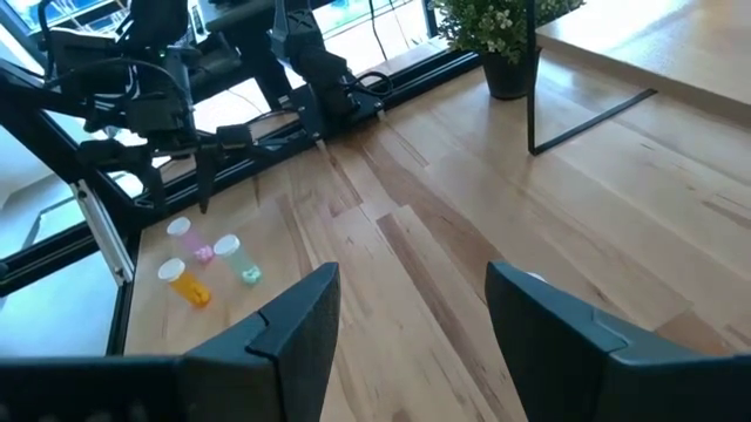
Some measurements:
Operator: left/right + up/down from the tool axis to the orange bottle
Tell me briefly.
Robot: 229 millimeters to the left and 147 millimeters down, roughly.
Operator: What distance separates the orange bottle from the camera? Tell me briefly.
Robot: It's 398 millimeters away.
